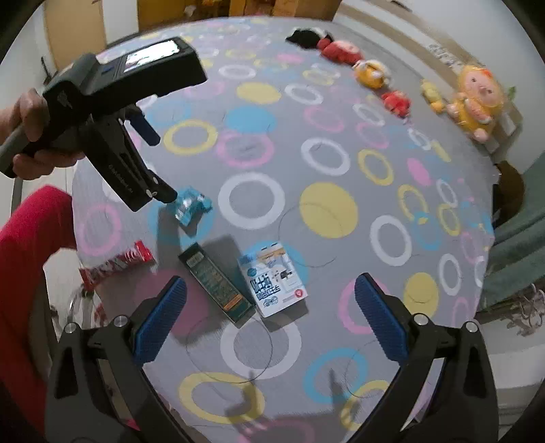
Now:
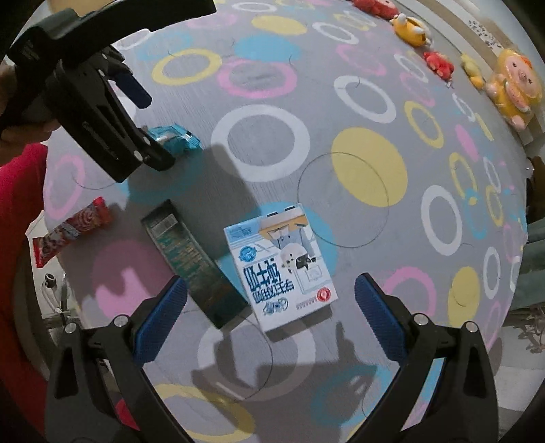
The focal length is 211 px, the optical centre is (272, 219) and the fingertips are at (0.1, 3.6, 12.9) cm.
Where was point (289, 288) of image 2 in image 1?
[277, 290]
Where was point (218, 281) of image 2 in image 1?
[232, 291]
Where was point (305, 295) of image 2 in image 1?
[287, 294]
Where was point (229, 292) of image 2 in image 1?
[240, 298]
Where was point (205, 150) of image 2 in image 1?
[215, 208]
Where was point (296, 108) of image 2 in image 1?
[274, 173]
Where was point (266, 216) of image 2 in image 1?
[261, 250]
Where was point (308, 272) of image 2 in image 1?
[288, 280]
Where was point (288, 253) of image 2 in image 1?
[275, 270]
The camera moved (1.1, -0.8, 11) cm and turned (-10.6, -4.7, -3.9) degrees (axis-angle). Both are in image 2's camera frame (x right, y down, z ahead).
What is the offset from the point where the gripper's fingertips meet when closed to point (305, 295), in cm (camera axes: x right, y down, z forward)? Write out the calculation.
In image 1: (287, 294)
Lens distortion: small
Without the rotation = (287, 294) rotated by (10.6, 4.7, 3.9) degrees = (300, 254)
Disparity in y = 254 - 295 = -41 px
Pixels from centre = 254 - 219 = 35 px
Depth = (focal length · move down - pixels from centre · move ahead) / disparity = (211 · (-0.8) - 35 · 11) / (-41) = (-168.8 - 385) / (-41) = -553.8 / (-41) = 13.5 cm
Right of the camera ≈ 2.2 cm
Down from the camera ≈ 5.2 cm
From the fingertips = (right, down, depth) - fingertips = (2.2, 5.2, 13.5) - (0.1, 3.6, 12.9) = (2.1, 1.6, 0.6) cm
Between the fingers? maybe
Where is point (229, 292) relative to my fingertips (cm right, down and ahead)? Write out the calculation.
In image 1: (240, 298)
Lens distortion: too large to triangulate
Depth by eye ≈ 16.0 cm
Right of the camera ≈ -3.4 cm
Down from the camera ≈ 5.9 cm
From the fingertips = (right, down, depth) - fingertips = (-3.4, 5.9, 16.0) - (0.1, 3.6, 12.9) = (-3.5, 2.3, 3.1) cm
Between the fingers? no
